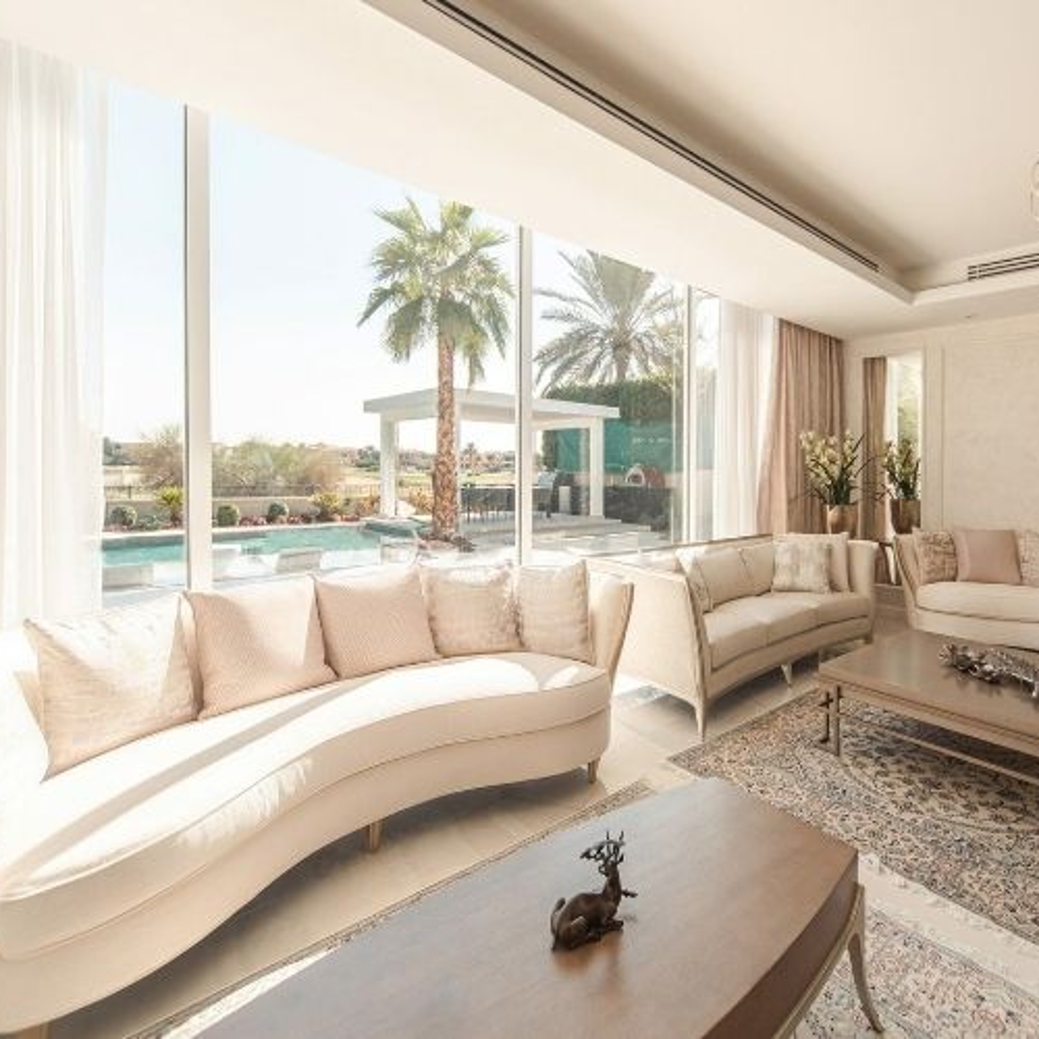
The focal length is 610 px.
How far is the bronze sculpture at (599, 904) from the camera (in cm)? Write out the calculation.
Edges: (621, 832), (559, 951)
Actual span ≈ 25.4 cm
Span in the image = √((621 - 559)² + (951 - 832)²) = 134 px
Depth = focal length × actual span / span in the image = 610 × 25.4 / 134 = 115.6 cm
